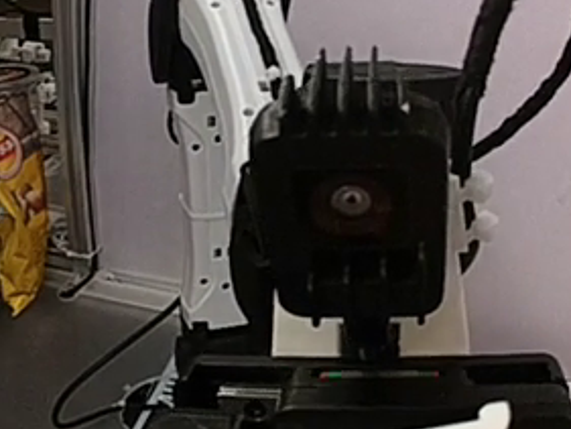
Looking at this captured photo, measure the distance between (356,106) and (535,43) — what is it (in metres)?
0.589

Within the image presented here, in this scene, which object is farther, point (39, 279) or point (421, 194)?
point (39, 279)

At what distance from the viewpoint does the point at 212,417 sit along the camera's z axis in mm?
160

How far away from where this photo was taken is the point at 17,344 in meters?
0.747

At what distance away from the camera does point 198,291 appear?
0.555 m

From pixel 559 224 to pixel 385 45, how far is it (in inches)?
10.77

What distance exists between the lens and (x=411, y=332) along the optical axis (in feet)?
0.670

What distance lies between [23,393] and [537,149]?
59.6 centimetres

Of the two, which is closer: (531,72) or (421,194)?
(421,194)

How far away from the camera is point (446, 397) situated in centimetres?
15.7

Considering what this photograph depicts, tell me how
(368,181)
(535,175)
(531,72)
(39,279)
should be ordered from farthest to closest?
(39,279) > (535,175) > (531,72) > (368,181)

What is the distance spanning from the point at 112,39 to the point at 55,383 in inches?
14.90

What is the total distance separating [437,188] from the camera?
126mm

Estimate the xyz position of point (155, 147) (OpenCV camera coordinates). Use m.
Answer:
(-0.151, -0.077, 0.794)

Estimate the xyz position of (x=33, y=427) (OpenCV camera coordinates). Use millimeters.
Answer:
(-251, 209, 635)

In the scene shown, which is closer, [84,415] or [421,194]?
[421,194]

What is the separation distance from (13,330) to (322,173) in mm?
735

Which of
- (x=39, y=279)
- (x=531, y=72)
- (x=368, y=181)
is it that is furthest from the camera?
(x=39, y=279)

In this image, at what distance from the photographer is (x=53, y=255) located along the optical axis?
90.1 cm

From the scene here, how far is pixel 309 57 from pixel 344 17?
56 mm

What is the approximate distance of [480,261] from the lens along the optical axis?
76.4 cm

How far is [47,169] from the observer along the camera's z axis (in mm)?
922

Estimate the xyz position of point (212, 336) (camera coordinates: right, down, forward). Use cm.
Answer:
(-6.0, 9.9, 56.0)
